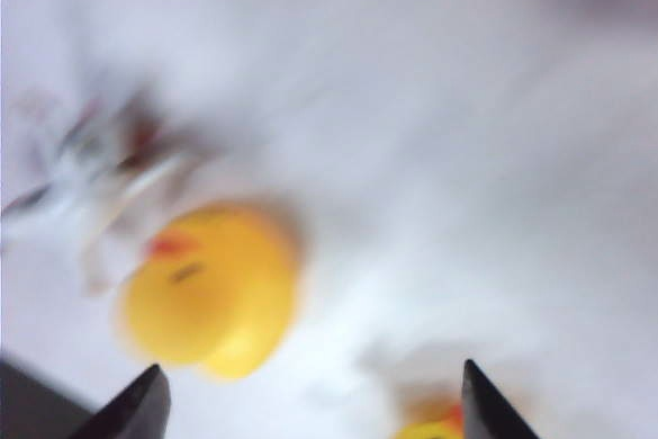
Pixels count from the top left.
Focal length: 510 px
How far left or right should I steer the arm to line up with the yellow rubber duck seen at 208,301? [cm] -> Left: 2.9 centimeters.
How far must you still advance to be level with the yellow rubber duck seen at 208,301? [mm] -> 25 millimeters.
